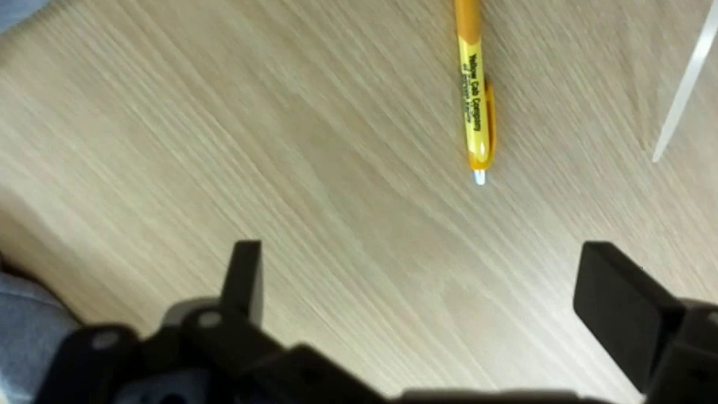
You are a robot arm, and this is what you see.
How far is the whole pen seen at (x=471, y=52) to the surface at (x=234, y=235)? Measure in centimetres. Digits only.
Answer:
18.5
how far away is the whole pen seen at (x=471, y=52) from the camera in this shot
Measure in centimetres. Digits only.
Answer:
28.5
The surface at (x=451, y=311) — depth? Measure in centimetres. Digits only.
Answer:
39.1
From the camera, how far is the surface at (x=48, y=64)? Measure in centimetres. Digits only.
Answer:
31.4
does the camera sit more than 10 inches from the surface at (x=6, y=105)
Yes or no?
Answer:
Yes
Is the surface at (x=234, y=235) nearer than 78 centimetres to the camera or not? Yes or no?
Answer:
Yes
